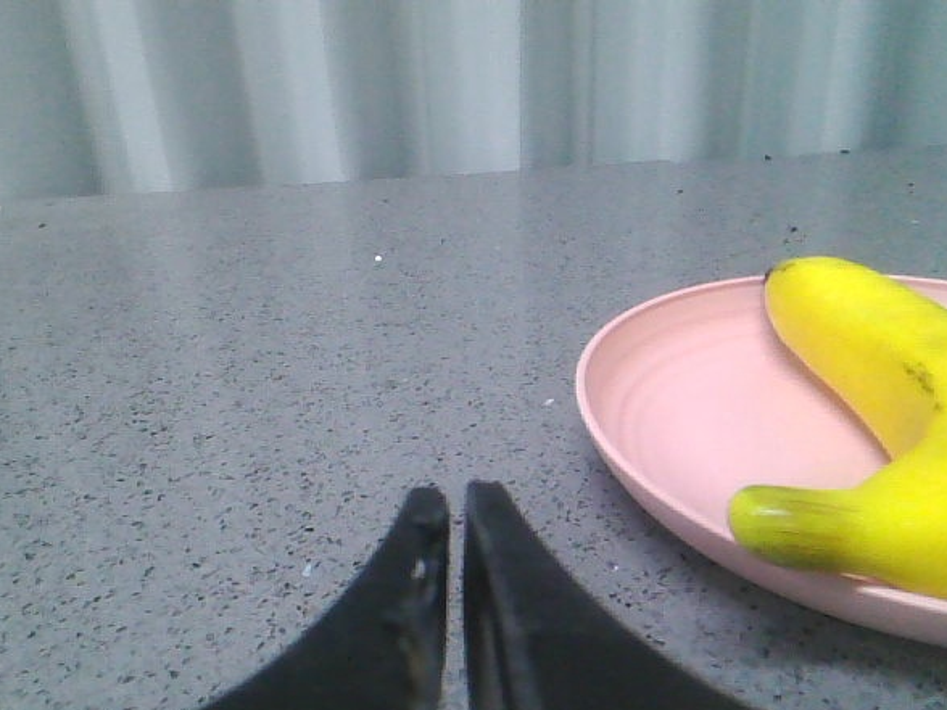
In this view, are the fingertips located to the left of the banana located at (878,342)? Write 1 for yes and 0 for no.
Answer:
1
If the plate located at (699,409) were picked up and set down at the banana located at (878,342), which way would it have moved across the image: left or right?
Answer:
right
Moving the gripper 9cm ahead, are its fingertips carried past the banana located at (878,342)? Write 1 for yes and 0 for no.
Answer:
0
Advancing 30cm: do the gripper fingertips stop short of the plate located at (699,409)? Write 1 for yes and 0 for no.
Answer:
0
